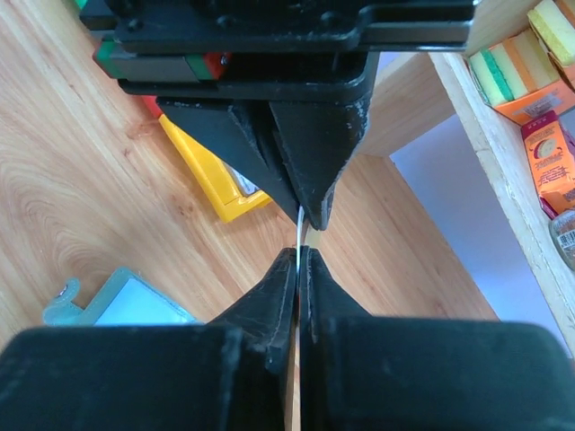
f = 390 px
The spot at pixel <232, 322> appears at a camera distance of three inches.
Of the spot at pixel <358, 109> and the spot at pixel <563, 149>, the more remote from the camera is the spot at pixel <563, 149>.
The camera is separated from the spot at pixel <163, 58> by three inches.
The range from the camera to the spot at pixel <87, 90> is fourteen inches.
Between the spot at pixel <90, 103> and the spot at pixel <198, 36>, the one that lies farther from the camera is the spot at pixel <90, 103>.
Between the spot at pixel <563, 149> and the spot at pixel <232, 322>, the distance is eighteen inches.
